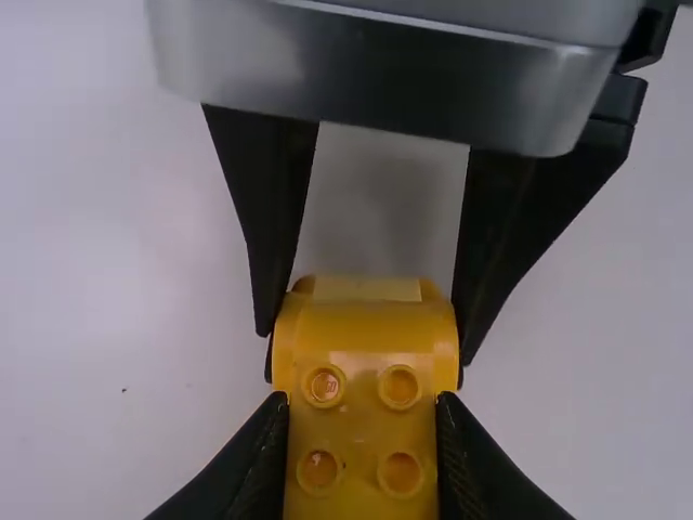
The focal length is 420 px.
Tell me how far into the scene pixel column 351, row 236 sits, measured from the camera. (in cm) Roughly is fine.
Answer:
17 cm
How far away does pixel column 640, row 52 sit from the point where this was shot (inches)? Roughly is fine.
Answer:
3 in
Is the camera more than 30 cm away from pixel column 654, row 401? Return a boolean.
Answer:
False
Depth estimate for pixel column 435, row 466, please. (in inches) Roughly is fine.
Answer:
4 in
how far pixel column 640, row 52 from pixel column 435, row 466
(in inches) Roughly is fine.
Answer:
4 in
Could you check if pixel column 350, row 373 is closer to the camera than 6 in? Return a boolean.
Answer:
True
